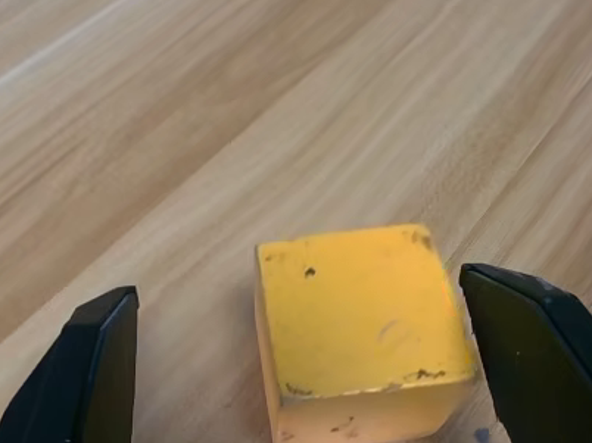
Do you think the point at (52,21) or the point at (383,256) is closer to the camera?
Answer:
The point at (383,256).
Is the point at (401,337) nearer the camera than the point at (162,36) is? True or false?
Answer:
True.
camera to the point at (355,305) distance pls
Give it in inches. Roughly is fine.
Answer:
About 5 in.
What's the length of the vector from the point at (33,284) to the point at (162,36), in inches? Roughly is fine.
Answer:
About 5 in.
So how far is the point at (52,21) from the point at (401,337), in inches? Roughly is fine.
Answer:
About 8 in.
